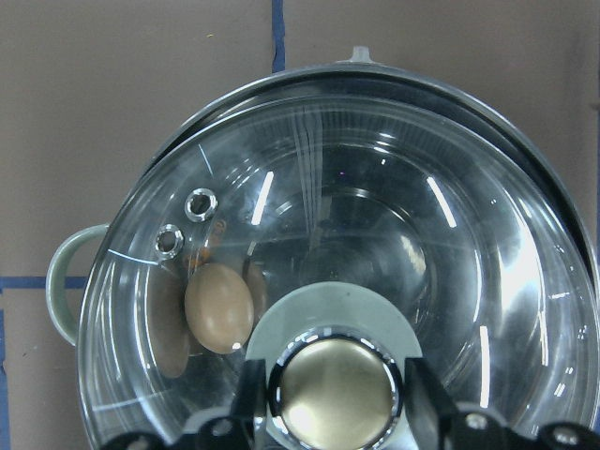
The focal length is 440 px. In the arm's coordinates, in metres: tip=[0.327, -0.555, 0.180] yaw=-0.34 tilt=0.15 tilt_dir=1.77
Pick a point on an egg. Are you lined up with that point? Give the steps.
Egg: pixel (219, 308)
Spot straight below the gripper: (334, 381)
Error right in the image ≈ -0.065 m
Error up in the image ≈ 0.012 m
Image right, in the arm's axes = (cos(yaw), sin(yaw)) = (cos(-0.34), sin(-0.34)) = (0.943, -0.333)
Image up, in the arm's axes = (-sin(yaw), cos(yaw)) = (0.333, 0.943)
Move = error right × image right + error up × image up = -0.065 × (0.943, -0.333) + 0.012 × (0.333, 0.943) = (-0.057, 0.033) m
Target = tip + move = (0.327, -0.555) + (-0.057, 0.033) = (0.270, -0.522) m
Length of the move = √((-0.057)² + 0.033²) = 0.066 m
Lined up (within 0.02 m)? 0.066 ≥ 0.02, so no
